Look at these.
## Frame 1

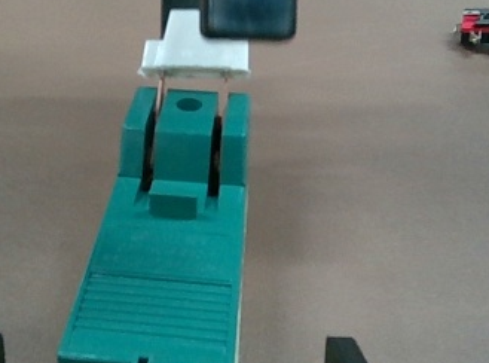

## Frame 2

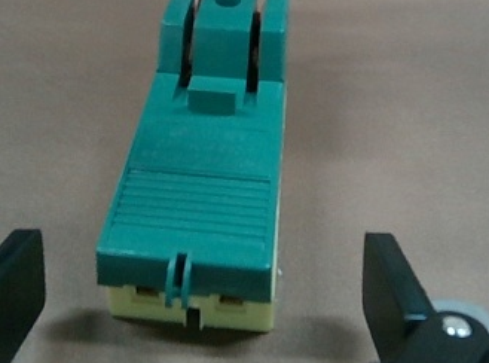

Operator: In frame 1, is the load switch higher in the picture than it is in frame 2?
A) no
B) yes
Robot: A)
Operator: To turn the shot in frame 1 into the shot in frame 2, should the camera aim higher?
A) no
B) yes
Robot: A)
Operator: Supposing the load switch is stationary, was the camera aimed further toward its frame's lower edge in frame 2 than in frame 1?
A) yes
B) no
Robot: A)
